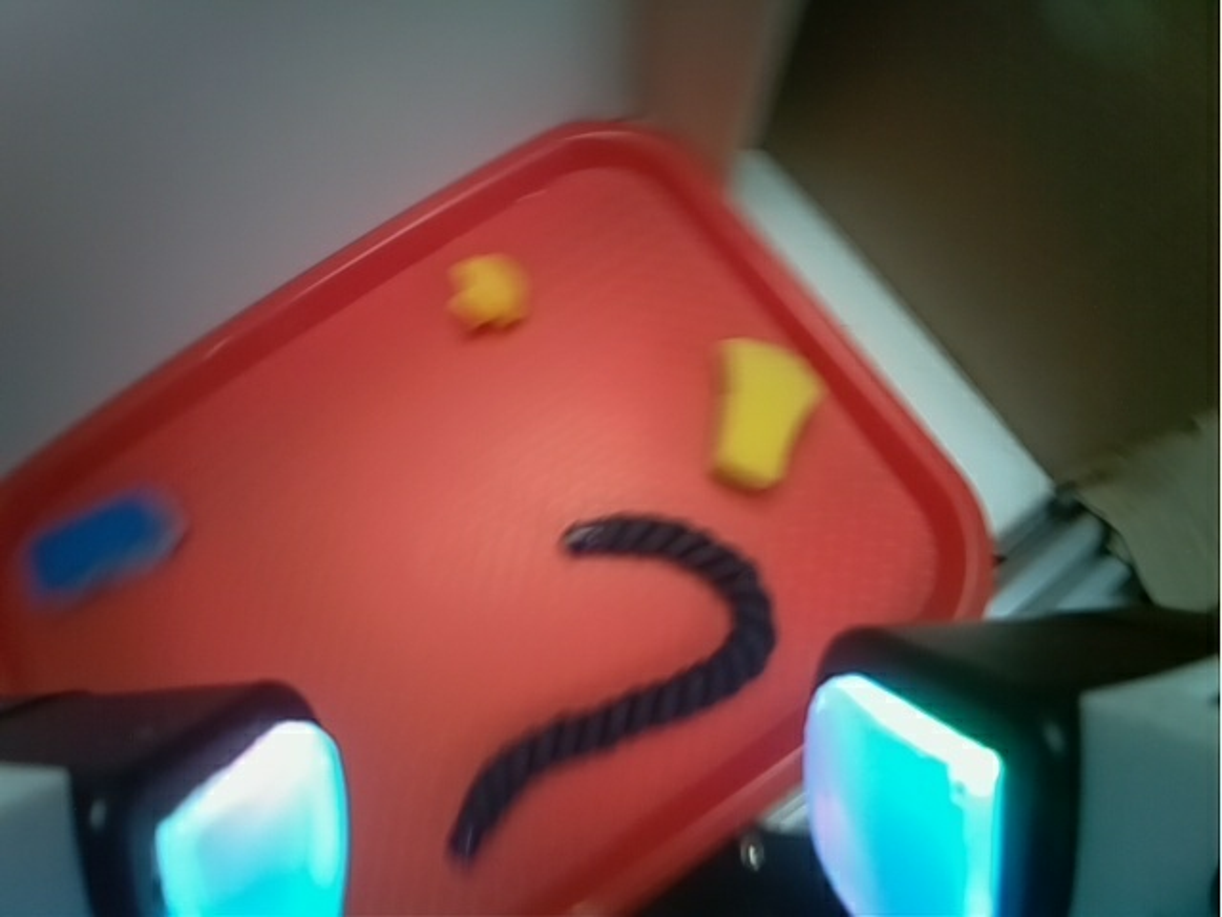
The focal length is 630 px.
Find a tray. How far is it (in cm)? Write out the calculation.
Position in the image: (342, 516)
Endpoints: (264, 298), (688, 863)
Size in pixels = √((688 − 264)² + (863 − 298)²) = 706 px
Real size ≈ 31.0 cm
Distance = focal length × real size / size in pixels = 630 × 31.0 / 706 = 27.7 cm
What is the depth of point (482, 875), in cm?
24.8
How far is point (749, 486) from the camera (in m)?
0.28
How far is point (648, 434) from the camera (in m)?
0.29
